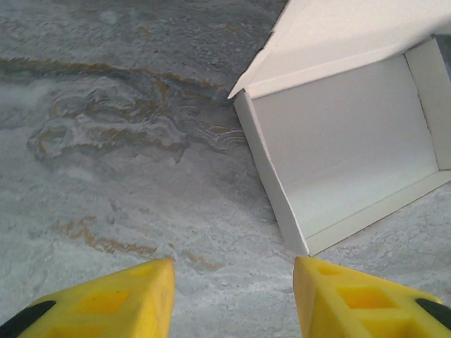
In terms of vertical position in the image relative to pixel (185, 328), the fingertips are further up.
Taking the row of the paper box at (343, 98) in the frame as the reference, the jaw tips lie below it.
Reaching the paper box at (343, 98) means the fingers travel 10.3 centimetres to the right, 2.1 centimetres up and 19.3 centimetres forward.
